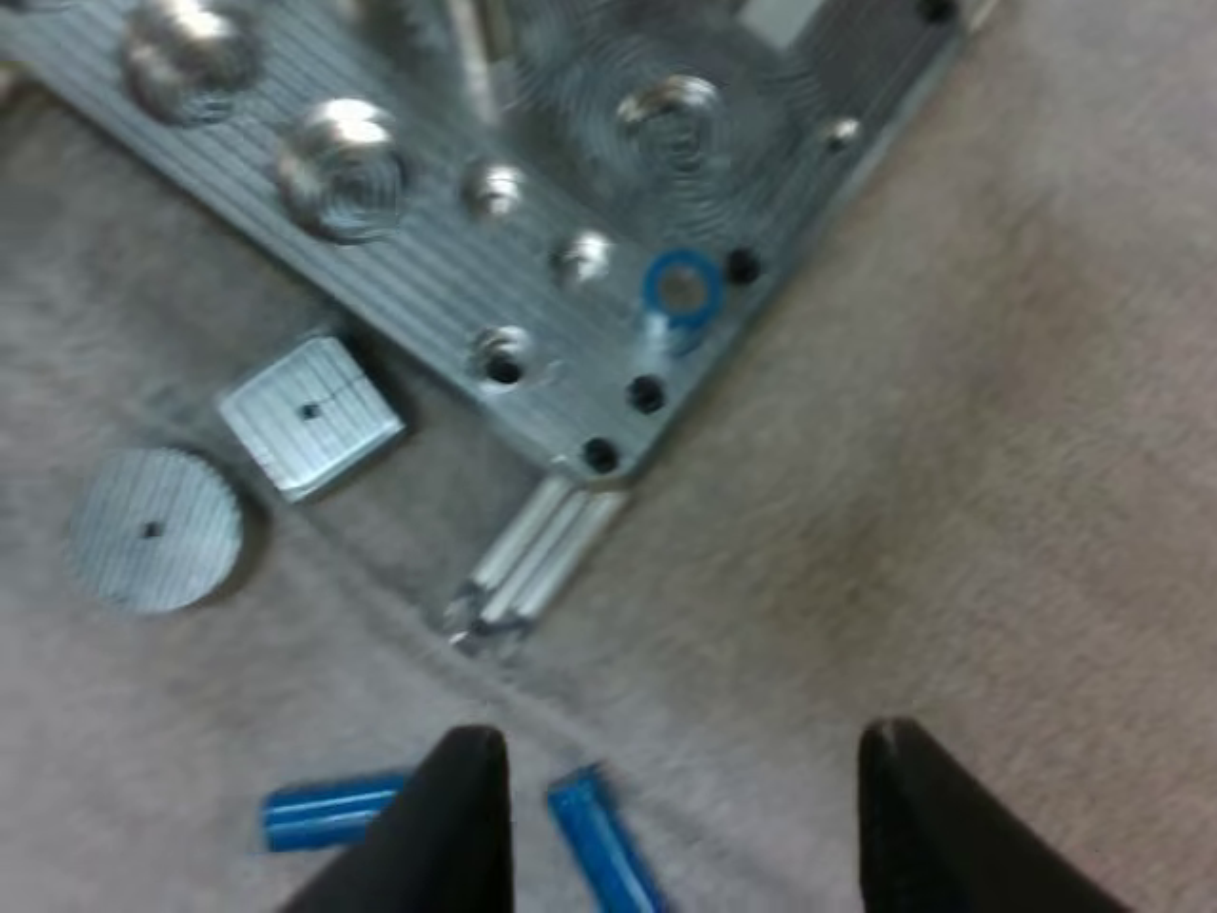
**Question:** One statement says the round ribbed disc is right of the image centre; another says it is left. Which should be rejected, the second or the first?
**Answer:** the first

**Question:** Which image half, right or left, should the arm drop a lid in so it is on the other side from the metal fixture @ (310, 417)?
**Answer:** right

